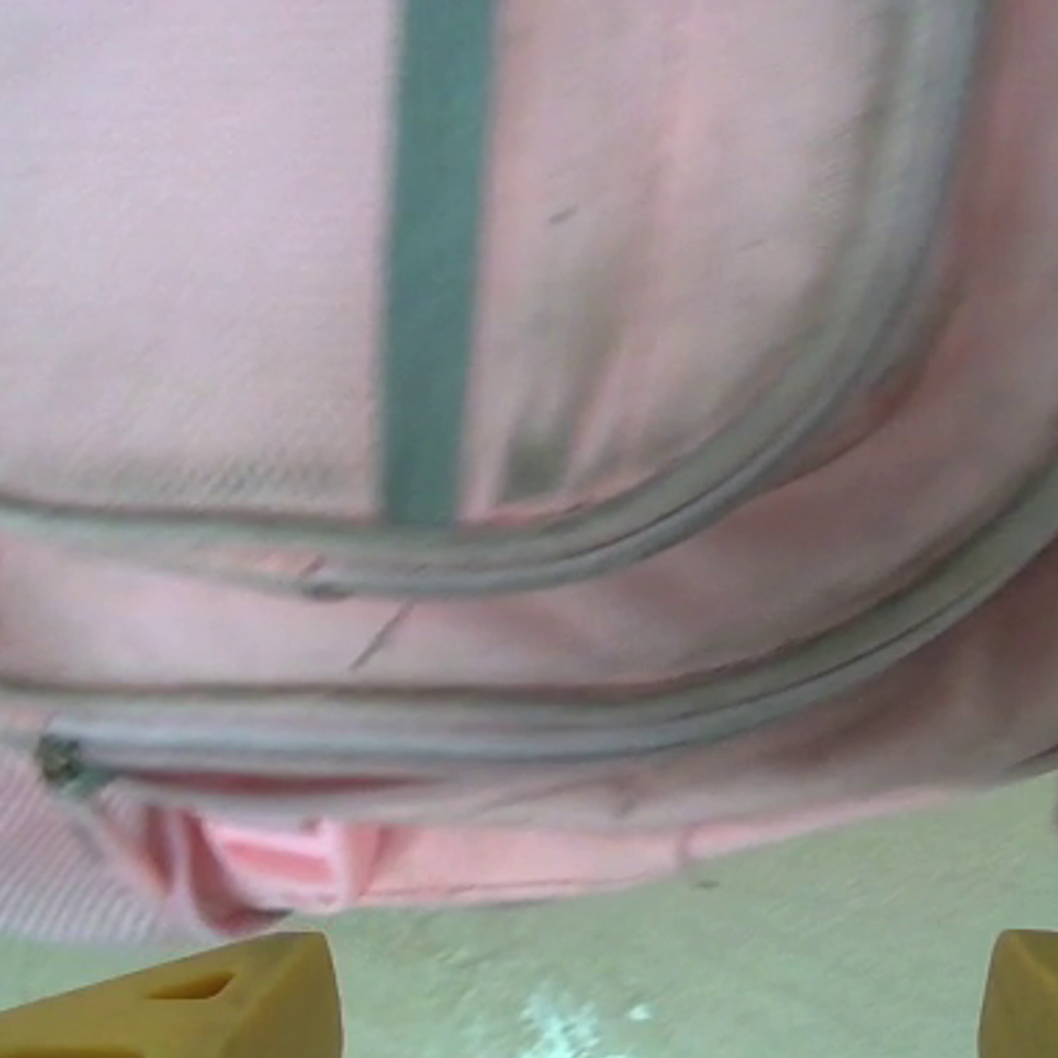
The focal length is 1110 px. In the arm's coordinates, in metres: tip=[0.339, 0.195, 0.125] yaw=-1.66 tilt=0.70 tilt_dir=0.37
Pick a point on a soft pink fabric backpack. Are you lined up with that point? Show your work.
Soft pink fabric backpack: at (166, 404)
Spot straight below the gripper: (887, 864)
Error right in the picture: about -0.066 m
Error up in the picture: about 0.060 m
Picture right, in the arm's axes = (cos(yaw), sin(yaw)) = (cos(-1.66), sin(-1.66)) = (-0.089, -0.996)
Picture up, in the arm's axes = (-sin(yaw), cos(yaw)) = (0.996, -0.089)
Move = error right * picture right + error up * picture up = -0.066 * (-0.089, -0.996) + 0.060 * (0.996, -0.089) = (0.066, 0.060) m
Target = tip + move = (0.339, 0.195) + (0.066, 0.060) = (0.405, 0.255) m
Distance to move = sqrt(0.066^2 + 0.060^2) = 0.089 m
Lined up (within 0.02 m)? 0.089 >= 0.02, so no
